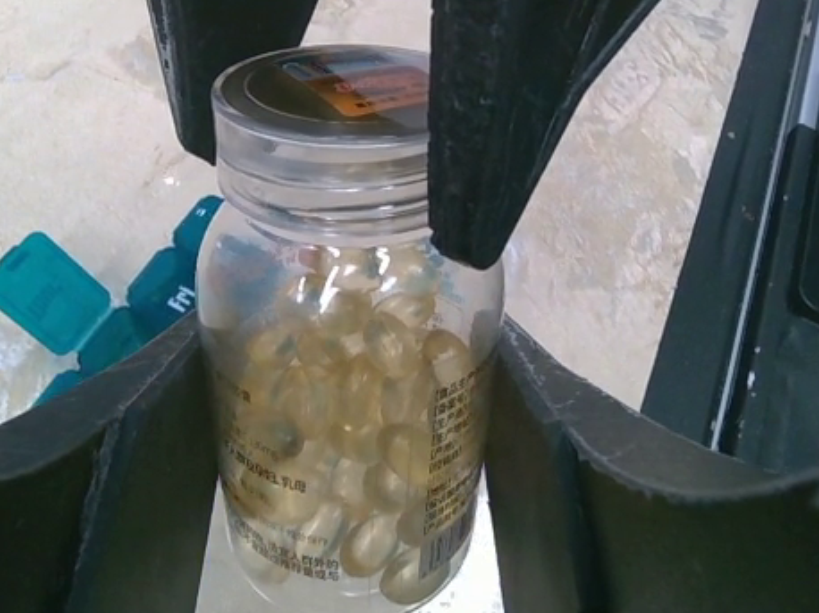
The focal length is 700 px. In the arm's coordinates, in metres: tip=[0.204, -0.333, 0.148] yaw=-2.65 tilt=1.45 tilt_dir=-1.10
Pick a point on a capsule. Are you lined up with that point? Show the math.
Capsule: at (369, 547)
Where the gripper would land if lowered vertically: (355, 329)
Gap right in the picture ≈ 0.001 m
Gap up in the picture ≈ -0.045 m
Picture right, in the arm's axes = (cos(yaw), sin(yaw)) = (cos(-2.65), sin(-2.65)) = (-0.882, -0.472)
Picture up, in the arm's axes = (-sin(yaw), cos(yaw)) = (0.472, -0.882)
Move = gap right × picture right + gap up × picture up = 0.001 × (-0.882, -0.472) + (-0.045) × (0.472, -0.882) = (-0.022, 0.039) m
Goal = tip + move = (0.204, -0.333) + (-0.022, 0.039) = (0.182, -0.294) m
Distance to move = √((-0.022)² + 0.039²) = 0.045 m
Lined up (within 0.02 m)? 0.045 ≥ 0.02, so no
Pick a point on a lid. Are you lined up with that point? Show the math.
Lid: at (320, 127)
Where the gripper would land if lowered vertically: (355, 329)
Gap right in the picture ≈ -0.012 m
Gap up in the picture ≈ -0.007 m (as if seen from straight overhead; perspective puts the point's pixel above the landing spot)
Picture right, in the arm's axes = (cos(yaw), sin(yaw)) = (cos(-2.65), sin(-2.65)) = (-0.882, -0.472)
Picture up, in the arm's axes = (-sin(yaw), cos(yaw)) = (0.472, -0.882)
Move = gap right × picture right + gap up × picture up = -0.012 × (-0.882, -0.472) + (-0.007) × (0.472, -0.882) = (0.007, 0.012) m
Goal = tip + move = (0.204, -0.333) + (0.007, 0.012) = (0.211, -0.321) m
Distance to move = √(0.007² + 0.012²) = 0.014 m
Lined up (within 0.02 m)? 0.014 < 0.02, so yes
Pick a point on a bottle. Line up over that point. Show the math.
Bottle: at (349, 338)
Where the gripper would land if lowered vertically: (355, 329)
Gap right in the picture ≈ -0.005 m
Gap up in the picture ≈ -0.024 m
Picture right, in the arm's axes = (cos(yaw), sin(yaw)) = (cos(-2.65), sin(-2.65)) = (-0.882, -0.472)
Picture up, in the arm's axes = (-sin(yaw), cos(yaw)) = (0.472, -0.882)
Move = gap right × picture right + gap up × picture up = -0.005 × (-0.882, -0.472) + (-0.024) × (0.472, -0.882) = (-0.007, 0.024) m
Goal = tip + move = (0.204, -0.333) + (-0.007, 0.024) = (0.197, -0.309) m
Distance to move = √((-0.007)² + 0.024²) = 0.025 m
Lined up to begin with (within 0.02 m)? 0.025 ≥ 0.02, so no
